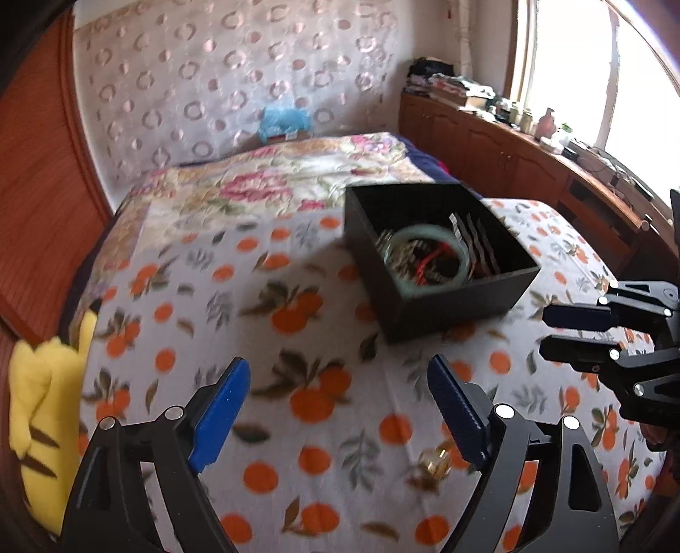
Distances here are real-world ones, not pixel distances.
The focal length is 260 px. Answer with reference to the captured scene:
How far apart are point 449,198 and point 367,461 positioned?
0.239 m

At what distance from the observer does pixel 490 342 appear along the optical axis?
0.182 m

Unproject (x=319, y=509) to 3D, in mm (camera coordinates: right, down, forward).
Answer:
(-11, 125, 110)

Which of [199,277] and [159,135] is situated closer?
[199,277]

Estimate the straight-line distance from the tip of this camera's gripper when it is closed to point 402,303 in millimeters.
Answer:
45

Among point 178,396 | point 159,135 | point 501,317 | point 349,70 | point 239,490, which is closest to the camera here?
point 239,490

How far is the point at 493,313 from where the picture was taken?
0.191m

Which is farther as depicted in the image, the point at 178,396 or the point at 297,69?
the point at 297,69

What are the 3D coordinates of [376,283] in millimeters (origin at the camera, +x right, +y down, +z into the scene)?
(25, -4, 180)

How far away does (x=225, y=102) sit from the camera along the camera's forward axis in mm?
1327

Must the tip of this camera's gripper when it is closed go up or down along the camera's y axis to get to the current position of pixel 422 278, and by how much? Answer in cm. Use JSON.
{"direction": "up", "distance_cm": 4.3}

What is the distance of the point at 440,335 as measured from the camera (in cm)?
18.6

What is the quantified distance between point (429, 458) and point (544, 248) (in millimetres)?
298

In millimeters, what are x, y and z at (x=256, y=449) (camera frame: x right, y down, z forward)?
(-50, 97, 132)

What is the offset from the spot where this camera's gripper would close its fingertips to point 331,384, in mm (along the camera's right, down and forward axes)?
(-5, 27, 31)

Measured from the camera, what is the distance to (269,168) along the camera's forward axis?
1.017 m

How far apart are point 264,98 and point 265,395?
1971mm

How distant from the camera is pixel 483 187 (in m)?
1.339

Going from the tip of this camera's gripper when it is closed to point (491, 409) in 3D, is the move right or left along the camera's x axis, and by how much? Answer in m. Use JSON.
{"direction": "right", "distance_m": 0.051}

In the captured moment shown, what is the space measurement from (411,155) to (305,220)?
112.0 centimetres

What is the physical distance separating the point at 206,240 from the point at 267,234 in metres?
0.068

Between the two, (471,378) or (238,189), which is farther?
(238,189)

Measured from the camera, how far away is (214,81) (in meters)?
1.178

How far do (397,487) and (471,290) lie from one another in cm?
12.8

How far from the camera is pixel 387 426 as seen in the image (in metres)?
0.144

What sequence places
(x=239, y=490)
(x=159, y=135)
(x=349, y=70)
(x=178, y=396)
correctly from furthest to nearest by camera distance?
(x=349, y=70), (x=159, y=135), (x=178, y=396), (x=239, y=490)

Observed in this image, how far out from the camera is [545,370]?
0.532 feet
